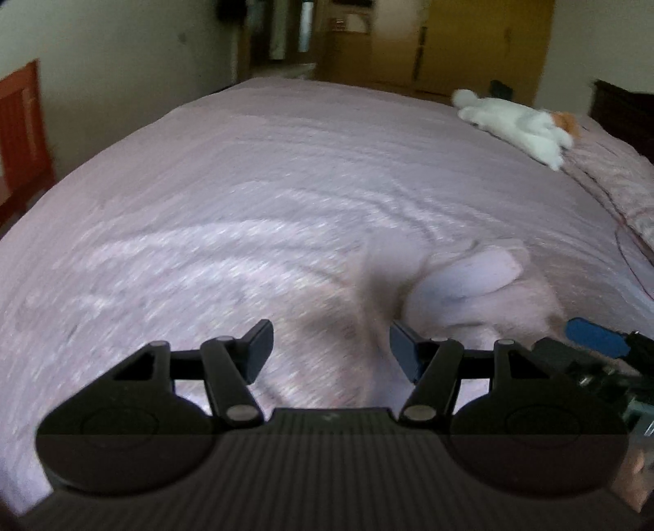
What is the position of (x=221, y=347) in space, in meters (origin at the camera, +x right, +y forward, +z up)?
(-0.037, 0.094, -0.031)

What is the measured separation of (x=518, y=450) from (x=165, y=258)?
1.135 ft

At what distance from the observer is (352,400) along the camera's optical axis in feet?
0.706

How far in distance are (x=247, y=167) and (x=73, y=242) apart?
307 mm

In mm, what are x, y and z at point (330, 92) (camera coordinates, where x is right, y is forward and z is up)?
(2, 1114, 662)

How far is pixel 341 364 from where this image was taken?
240 mm

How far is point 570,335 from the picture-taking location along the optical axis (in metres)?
0.186

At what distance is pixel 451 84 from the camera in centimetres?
231.1

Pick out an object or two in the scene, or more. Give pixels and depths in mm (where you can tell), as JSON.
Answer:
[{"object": "white plush toy", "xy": [515, 121], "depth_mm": 891}, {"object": "small pink knitted garment", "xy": [471, 277]}, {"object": "pink flowered bedspread", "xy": [245, 204], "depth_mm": 401}, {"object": "flowered pillow", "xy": [613, 184]}]

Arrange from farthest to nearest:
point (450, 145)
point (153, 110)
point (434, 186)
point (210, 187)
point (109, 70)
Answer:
point (153, 110) → point (109, 70) → point (450, 145) → point (434, 186) → point (210, 187)

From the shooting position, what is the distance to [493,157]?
751 mm

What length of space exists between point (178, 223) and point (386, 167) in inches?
15.06

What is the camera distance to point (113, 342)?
0.710 feet

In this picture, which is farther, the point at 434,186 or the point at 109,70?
the point at 109,70

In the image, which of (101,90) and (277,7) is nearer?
(101,90)

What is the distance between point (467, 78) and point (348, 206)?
2704mm

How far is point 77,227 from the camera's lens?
0.323 m

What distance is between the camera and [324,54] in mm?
2589
